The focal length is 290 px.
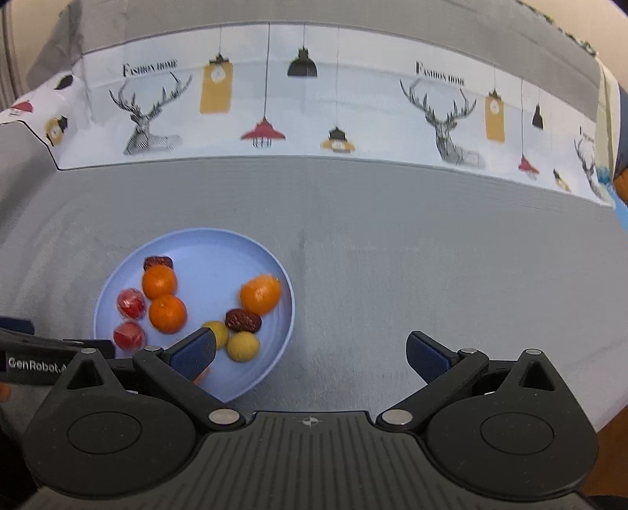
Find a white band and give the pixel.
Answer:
[353,105]

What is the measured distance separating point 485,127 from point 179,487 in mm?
741

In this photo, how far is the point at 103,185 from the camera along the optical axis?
15.59 inches

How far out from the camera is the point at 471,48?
1.515 ft

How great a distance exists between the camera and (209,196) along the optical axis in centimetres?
39.2

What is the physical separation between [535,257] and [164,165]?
624 mm

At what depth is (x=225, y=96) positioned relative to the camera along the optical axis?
489 millimetres

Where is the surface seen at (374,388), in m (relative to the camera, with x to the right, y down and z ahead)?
(0.055, 0.109, 0.235)

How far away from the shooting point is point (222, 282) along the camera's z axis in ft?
0.970

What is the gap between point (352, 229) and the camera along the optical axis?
1.198 feet

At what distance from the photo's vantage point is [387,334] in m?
0.272

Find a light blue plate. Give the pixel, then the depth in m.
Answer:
(220,243), 0.313 m

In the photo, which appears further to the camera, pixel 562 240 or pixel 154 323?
pixel 562 240

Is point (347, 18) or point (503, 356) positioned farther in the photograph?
point (347, 18)

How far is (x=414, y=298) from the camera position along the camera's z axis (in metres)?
0.302

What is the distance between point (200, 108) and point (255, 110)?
11.1 centimetres

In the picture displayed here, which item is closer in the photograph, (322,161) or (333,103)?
(322,161)

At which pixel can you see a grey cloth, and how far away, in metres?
[431,267], 0.334 metres

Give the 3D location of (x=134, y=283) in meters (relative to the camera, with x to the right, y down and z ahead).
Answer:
(-0.189, 0.023, 0.276)

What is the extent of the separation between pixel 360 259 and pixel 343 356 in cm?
12.0
